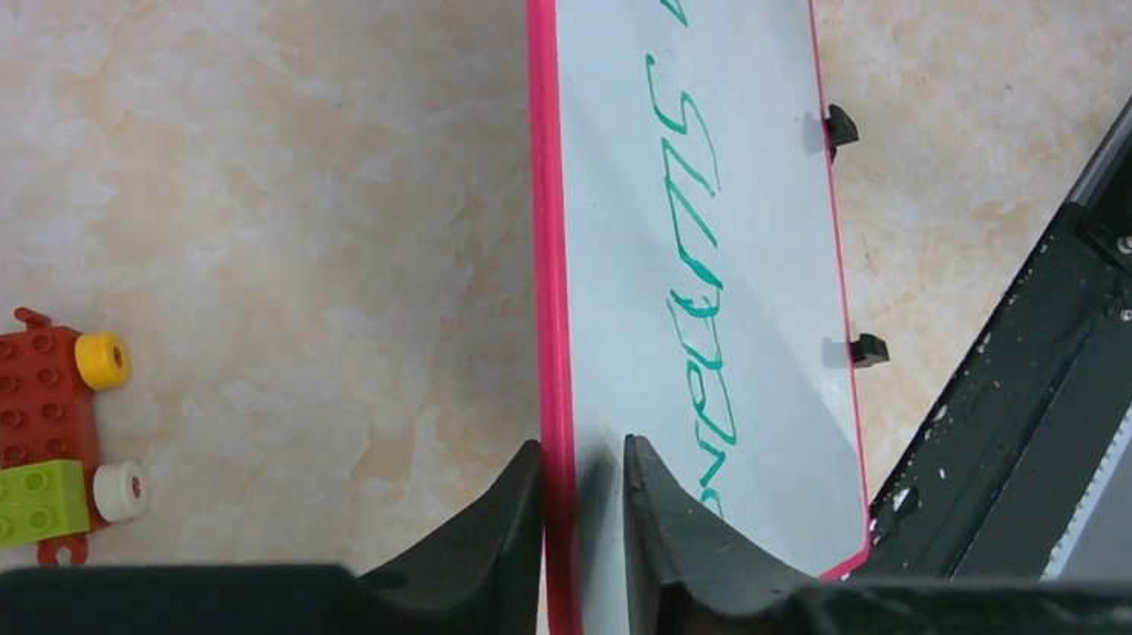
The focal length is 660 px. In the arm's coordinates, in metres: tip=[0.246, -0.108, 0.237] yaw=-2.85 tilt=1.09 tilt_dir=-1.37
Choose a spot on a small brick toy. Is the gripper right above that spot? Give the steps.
Small brick toy: at (57, 496)
Where the gripper would land: (585, 453)
Gap right in the image ≈ -0.196 m
Gap up in the image ≈ -0.009 m
Image right, in the arm's axes = (cos(yaw), sin(yaw)) = (cos(-2.85), sin(-2.85)) = (-0.958, -0.287)
Image up, in the arm's axes = (-sin(yaw), cos(yaw)) = (0.287, -0.958)
Move = gap right × image right + gap up × image up = -0.196 × (-0.958, -0.287) + (-0.009) × (0.287, -0.958) = (0.185, 0.065) m
Goal = tip + move = (0.246, -0.108) + (0.185, 0.065) = (0.431, -0.043) m
Length of the move = √(0.185² + 0.065²) = 0.196 m
Lined up (within 0.02 m)? 0.196 ≥ 0.02, so no
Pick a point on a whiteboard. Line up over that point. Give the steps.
Whiteboard: at (694, 322)
Where the gripper would land: (585, 453)
Gap right in the image ≈ 0.041 m
Gap up in the image ≈ 0.043 m
Image right, in the arm's axes = (cos(yaw), sin(yaw)) = (cos(-2.85), sin(-2.85)) = (-0.958, -0.287)
Image up, in the arm's axes = (-sin(yaw), cos(yaw)) = (0.287, -0.958)
Move = gap right × image right + gap up × image up = 0.041 × (-0.958, -0.287) + 0.043 × (0.287, -0.958) = (-0.027, -0.053) m
Goal = tip + move = (0.246, -0.108) + (-0.027, -0.053) = (0.219, -0.161) m
Length of the move = √((-0.027)² + (-0.053)²) = 0.059 m
Lined up before the move (within 0.02 m)? 0.059 ≥ 0.02, so no
